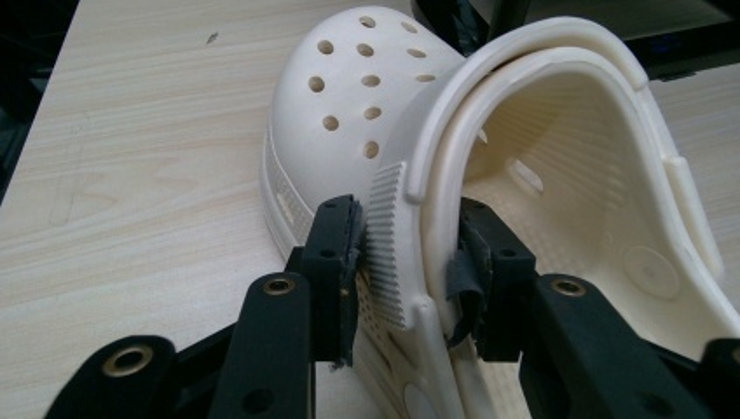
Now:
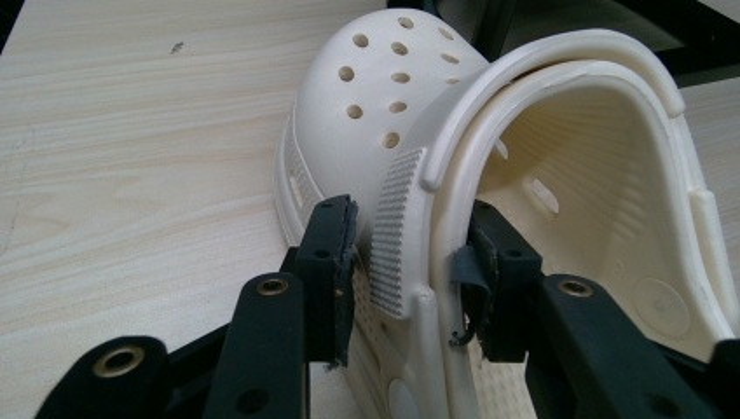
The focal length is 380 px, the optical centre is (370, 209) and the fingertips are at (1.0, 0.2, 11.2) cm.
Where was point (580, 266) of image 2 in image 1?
[570, 240]
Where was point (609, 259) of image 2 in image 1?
[598, 232]
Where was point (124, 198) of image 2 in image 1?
[165, 177]
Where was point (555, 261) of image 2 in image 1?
[547, 238]
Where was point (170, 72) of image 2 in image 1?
[205, 62]
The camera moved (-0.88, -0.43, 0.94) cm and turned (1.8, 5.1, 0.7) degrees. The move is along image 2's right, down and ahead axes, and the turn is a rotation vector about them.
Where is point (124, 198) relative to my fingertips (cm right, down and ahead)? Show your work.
Same point in image 1: (165, 177)
Lens distortion: small
Without the rotation = (165, 177) rotated by (-1.8, -5.1, -0.7) degrees = (119, 190)
Disparity in y = 190 - 198 = -8 px, too small to triangulate
Depth by eye: about 18.6 cm
Right of the camera = (x - centre x) * depth / focal length = (124 - 370) * 18.6 / 380 = -12.0 cm
Down from the camera = (y - centre y) * depth / focal length = (198 - 209) * 18.6 / 380 = -0.5 cm
From the fingertips = (right, down, depth) - fingertips = (-12.0, -0.5, 18.6) - (1.0, 0.2, 11.2) = (-13.0, -0.7, 7.4) cm
Between the fingers? no
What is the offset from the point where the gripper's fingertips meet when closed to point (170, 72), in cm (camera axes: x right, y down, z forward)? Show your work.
Same point in image 1: (205, 62)
Lens distortion: small
Without the rotation = (205, 62) rotated by (-1.8, -5.1, -0.7) degrees = (164, 72)
Disparity in x = 164 - 170 = -6 px, too small to triangulate
Depth by eye: about 25.0 cm
Right of the camera: about -13.3 cm
Down from the camera: about -9.1 cm
From the fingertips = (right, down, depth) - fingertips = (-13.3, -9.1, 25.0) - (1.0, 0.2, 11.2) = (-14.3, -9.3, 13.8) cm
Between the fingers? no
